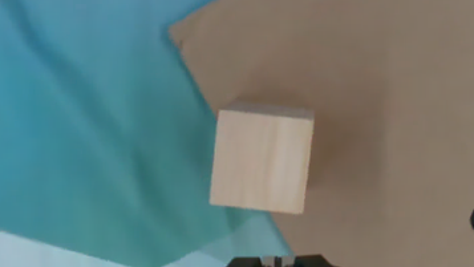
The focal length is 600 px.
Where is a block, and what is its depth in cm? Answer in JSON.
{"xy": [264, 133], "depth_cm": 36.3}
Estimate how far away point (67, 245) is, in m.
0.442
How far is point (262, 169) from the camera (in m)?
0.366
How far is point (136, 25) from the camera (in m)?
0.421
